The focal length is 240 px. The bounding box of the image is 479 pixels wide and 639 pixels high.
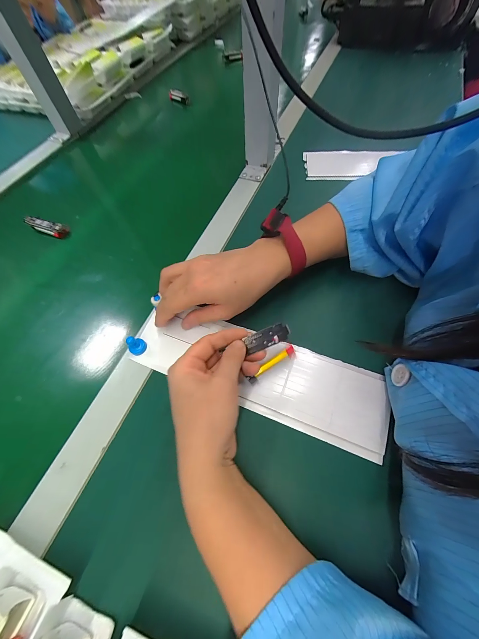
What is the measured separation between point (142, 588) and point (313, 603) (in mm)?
143

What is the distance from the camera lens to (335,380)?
0.786 feet

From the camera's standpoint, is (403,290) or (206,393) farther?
(403,290)

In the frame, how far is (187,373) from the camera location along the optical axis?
19.6 cm

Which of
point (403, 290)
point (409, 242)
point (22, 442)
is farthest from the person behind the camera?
point (22, 442)

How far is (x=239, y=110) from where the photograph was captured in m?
0.91

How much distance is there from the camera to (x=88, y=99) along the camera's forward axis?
0.58 metres

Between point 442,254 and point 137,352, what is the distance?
1.036 ft

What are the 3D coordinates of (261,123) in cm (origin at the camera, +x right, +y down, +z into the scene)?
(3.9, -35.1, 43.1)

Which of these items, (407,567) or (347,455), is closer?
(407,567)

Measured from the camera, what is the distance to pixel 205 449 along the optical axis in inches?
6.51

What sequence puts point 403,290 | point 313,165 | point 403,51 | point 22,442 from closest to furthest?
point 403,290
point 313,165
point 22,442
point 403,51

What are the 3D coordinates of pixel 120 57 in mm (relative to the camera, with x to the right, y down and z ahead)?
(-305, -673, 618)

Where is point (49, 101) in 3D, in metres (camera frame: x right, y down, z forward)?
(-0.377, -0.433, 0.478)

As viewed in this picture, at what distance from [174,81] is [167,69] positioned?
0.05 m

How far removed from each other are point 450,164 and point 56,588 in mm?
421

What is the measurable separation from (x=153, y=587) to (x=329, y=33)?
1366mm

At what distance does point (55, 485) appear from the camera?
214 millimetres

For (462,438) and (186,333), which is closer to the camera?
(462,438)

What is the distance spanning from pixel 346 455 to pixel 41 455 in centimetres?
60.6

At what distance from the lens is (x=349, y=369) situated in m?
0.24

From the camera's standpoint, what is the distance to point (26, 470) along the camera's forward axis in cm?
48.0

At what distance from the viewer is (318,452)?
0.22 meters
